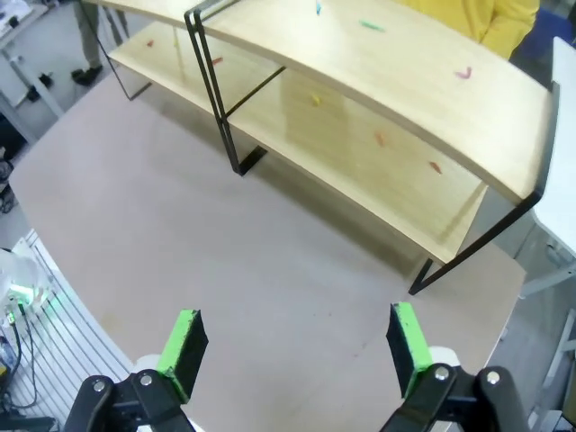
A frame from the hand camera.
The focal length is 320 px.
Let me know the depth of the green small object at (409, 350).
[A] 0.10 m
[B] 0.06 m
[A]
